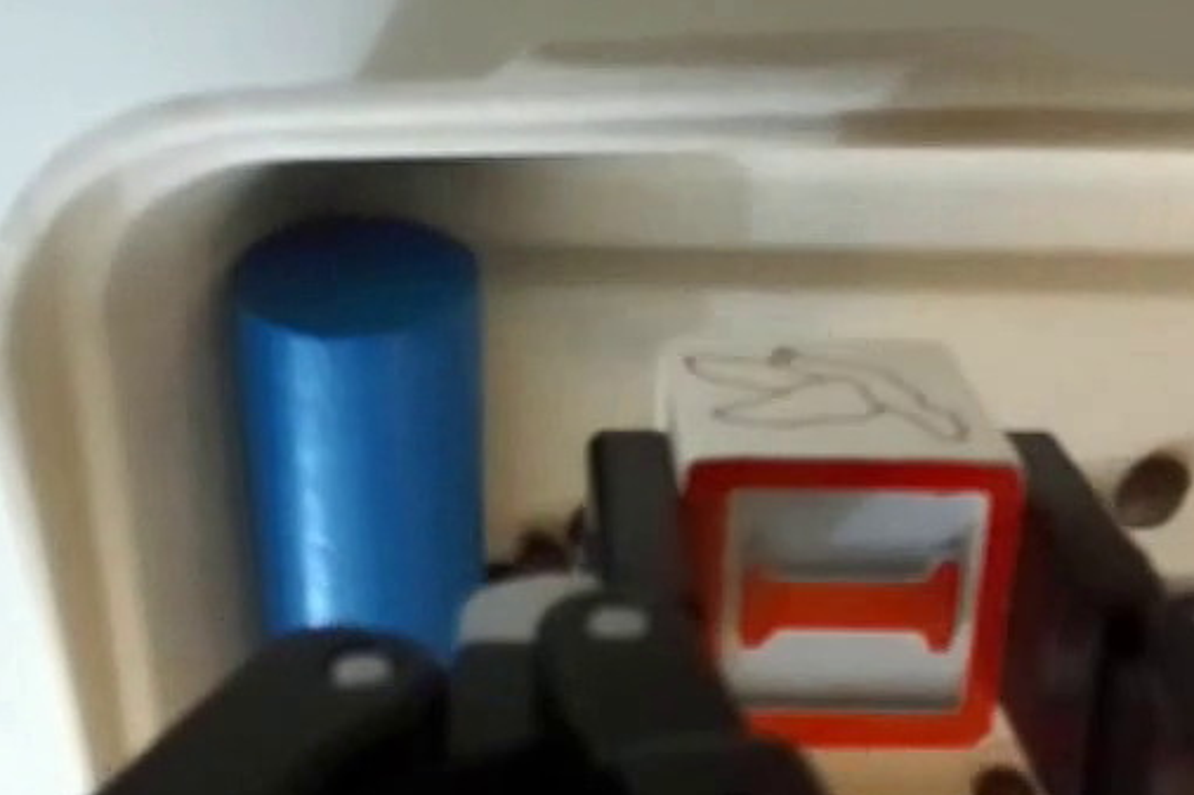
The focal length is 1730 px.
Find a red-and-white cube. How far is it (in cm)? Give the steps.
Pixel: (845, 404)
Endpoints: (843, 343), (843, 746)
Size in the image = 746 - 343 = 403 px
Real size ~ 4.0 cm
Distance from the camera = focal length * real size / size in the image = 1730 * 4.0 / 403 = 17.2 cm
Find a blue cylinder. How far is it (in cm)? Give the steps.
Pixel: (364, 444)
Endpoints: (234, 437), (480, 432)
Size in the image = sqrt((480 - 234)**2 + (437 - 432)**2) = 246 px
Real size ~ 2.9 cm
Distance from the camera = focal length * real size / size in the image = 1730 * 2.9 / 246 = 20.4 cm
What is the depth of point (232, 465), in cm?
21.1
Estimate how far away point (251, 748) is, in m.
0.110
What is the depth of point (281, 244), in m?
0.199
